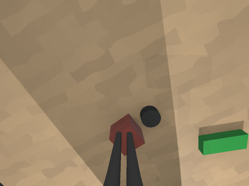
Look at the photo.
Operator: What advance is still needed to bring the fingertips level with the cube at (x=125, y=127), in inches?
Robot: 2.0
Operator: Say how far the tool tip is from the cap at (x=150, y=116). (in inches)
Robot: 3.7
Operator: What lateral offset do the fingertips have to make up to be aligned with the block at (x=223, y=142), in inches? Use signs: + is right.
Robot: 6.2
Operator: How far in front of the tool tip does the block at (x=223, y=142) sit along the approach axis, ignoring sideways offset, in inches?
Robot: 2.4
